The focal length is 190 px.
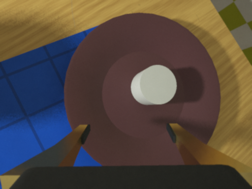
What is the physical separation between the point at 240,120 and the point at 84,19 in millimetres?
223

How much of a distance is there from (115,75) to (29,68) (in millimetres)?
84

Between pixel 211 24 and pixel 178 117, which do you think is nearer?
pixel 178 117

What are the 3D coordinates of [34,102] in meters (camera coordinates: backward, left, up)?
(-0.186, 0.088, -0.008)

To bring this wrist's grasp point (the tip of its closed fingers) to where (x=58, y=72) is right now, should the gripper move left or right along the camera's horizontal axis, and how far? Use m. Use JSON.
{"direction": "left", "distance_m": 0.069}

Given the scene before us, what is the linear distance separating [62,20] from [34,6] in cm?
3.0

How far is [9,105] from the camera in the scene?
181 millimetres

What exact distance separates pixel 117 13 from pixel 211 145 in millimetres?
188

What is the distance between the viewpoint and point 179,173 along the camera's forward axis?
65 millimetres

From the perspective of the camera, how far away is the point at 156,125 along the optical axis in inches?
8.32

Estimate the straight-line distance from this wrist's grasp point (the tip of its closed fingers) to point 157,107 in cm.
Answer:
6.8

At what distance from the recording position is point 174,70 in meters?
0.222

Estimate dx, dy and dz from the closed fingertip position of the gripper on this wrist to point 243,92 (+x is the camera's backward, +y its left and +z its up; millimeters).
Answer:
(-96, -150, 29)

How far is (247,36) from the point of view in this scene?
43.4cm

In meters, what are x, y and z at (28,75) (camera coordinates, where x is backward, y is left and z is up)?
(-0.187, 0.094, 0.019)

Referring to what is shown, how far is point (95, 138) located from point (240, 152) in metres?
0.183

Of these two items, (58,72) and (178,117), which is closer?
(58,72)

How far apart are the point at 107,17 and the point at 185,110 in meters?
0.135

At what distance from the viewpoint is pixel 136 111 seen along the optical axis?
0.678 ft

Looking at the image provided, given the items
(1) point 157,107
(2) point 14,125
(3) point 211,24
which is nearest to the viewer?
(2) point 14,125

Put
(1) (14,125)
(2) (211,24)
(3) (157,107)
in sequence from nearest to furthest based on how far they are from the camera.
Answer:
1. (1) (14,125)
2. (3) (157,107)
3. (2) (211,24)

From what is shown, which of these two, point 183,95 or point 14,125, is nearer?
point 14,125

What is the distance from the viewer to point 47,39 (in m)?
0.195

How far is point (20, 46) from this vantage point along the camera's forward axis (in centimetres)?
18.8

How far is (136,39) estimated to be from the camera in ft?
0.677

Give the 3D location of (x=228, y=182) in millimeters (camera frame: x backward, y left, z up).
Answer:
(-60, -32, -27)
